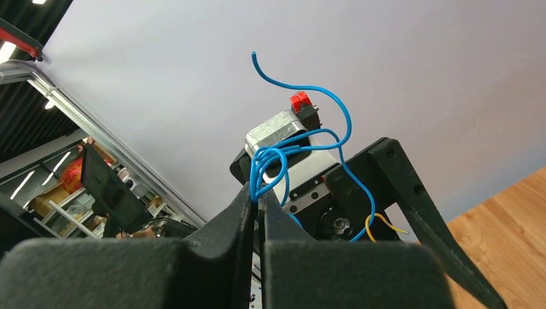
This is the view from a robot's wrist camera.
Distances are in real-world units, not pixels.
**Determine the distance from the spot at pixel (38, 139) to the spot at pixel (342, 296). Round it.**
approx 5.54 m

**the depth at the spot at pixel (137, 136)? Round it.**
The depth is 0.74 m.

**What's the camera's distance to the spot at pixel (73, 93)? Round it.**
Around 0.71 m.

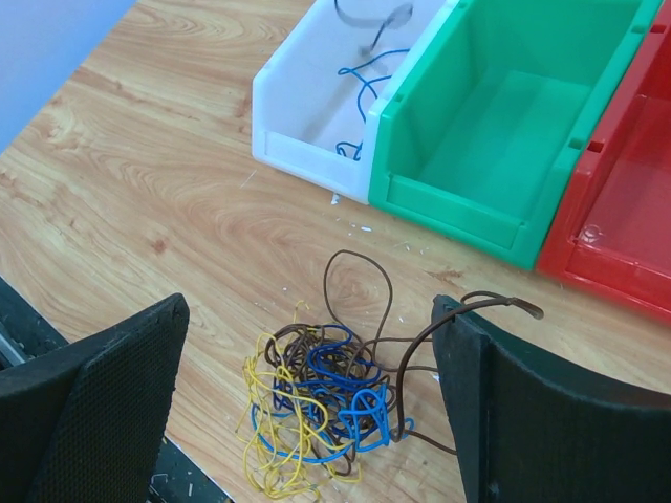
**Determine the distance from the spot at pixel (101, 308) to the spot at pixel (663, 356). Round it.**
approx 0.43 m

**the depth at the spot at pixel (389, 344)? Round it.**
The depth is 0.31 m.

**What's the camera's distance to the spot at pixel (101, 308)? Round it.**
Around 0.41 m.

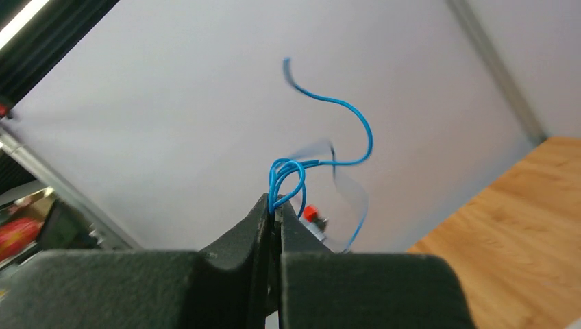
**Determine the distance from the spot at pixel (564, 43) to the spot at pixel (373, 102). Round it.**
approx 0.38 m

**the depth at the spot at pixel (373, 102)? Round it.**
The depth is 0.76 m.

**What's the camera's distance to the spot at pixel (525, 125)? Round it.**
Around 0.79 m.

